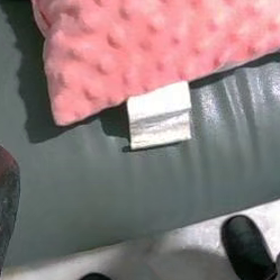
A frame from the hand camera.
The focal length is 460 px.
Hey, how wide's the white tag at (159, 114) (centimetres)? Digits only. 4.4
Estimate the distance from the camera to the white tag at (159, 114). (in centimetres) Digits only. 31.2
